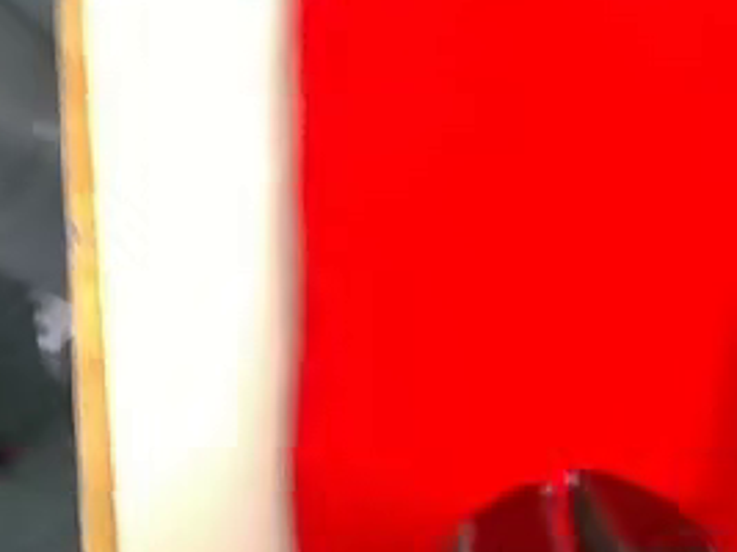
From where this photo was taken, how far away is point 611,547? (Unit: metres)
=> 0.072 m
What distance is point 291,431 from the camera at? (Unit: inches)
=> 4.6 in
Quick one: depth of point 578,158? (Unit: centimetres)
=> 12.9 cm
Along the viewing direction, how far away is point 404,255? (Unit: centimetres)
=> 12.4 cm
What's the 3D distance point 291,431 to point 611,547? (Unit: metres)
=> 0.051 m
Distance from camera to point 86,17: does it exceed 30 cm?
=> no
